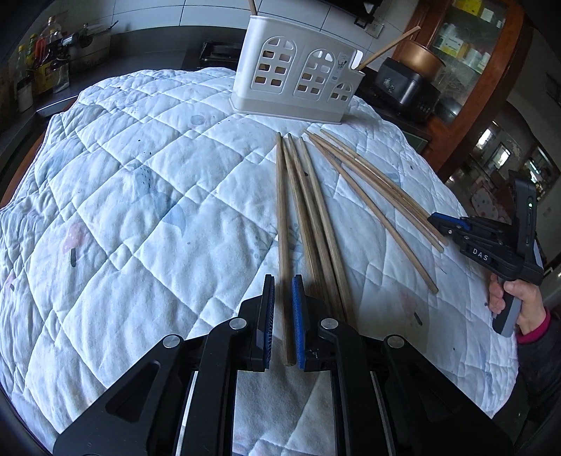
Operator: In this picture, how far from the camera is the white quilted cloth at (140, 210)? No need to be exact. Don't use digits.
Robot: fourteen centimetres
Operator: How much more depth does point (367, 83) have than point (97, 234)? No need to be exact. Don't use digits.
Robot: ninety-one centimetres
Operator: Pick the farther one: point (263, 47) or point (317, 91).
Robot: point (317, 91)
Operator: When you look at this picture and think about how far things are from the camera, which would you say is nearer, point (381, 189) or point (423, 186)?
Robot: point (381, 189)
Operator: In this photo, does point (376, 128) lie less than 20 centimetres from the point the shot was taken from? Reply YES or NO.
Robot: NO
